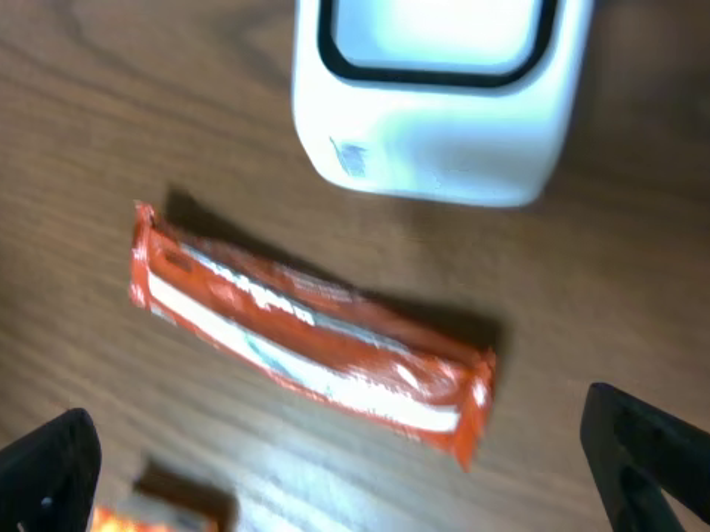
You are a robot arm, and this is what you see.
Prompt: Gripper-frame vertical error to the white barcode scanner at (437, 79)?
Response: 0.06 meters up

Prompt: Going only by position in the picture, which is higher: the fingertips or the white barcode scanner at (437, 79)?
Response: the white barcode scanner at (437, 79)

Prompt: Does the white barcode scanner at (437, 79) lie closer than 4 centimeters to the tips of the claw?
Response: no

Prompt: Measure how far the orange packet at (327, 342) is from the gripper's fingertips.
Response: approximately 0.10 meters

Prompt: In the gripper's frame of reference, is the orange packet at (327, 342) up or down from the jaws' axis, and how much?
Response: 0.04 meters down

